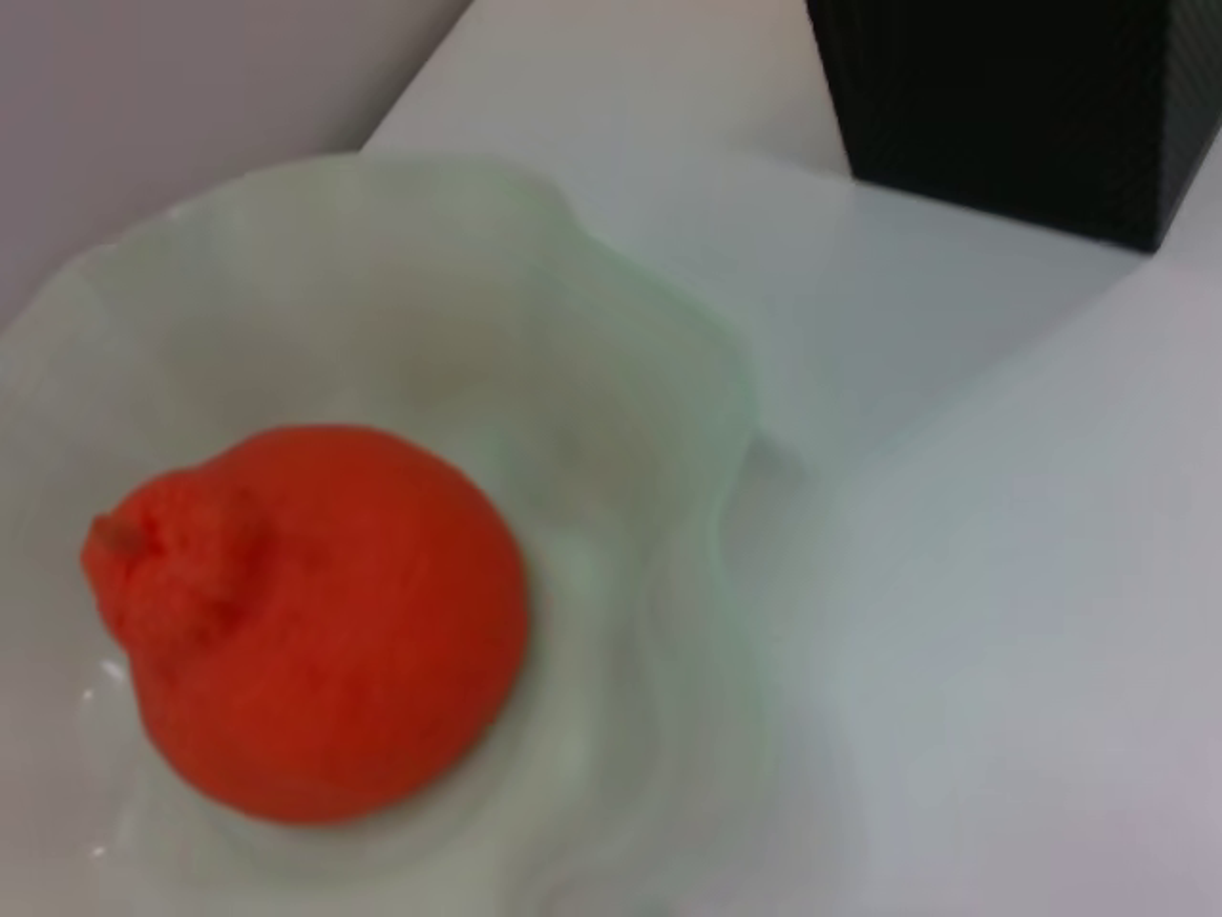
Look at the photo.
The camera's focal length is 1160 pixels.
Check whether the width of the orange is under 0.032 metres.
No.
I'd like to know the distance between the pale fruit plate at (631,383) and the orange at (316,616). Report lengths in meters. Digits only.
0.078
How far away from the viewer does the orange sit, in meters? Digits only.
0.213
